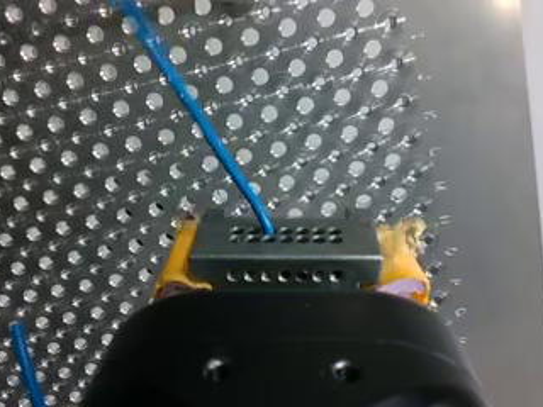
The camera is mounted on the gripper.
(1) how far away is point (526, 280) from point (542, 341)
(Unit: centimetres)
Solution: The vector from point (542, 341) to point (526, 280) has a length of 4.7 cm.
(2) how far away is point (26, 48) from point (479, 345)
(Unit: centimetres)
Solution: The vector from point (479, 345) to point (26, 48) has a length of 33.1 cm.
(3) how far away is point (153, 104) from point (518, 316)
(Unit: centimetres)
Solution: The vector from point (518, 316) to point (153, 104) has a length of 26.3 cm.
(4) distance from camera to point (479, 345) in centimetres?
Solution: The camera is separated from point (479, 345) by 33.7 cm.
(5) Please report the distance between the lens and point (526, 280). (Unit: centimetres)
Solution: The camera is separated from point (526, 280) by 31.9 cm.
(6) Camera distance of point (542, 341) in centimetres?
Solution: The range from the camera to point (542, 341) is 33.0 cm.
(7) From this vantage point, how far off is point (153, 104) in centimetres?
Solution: The camera sees point (153, 104) at a depth of 28.9 cm.
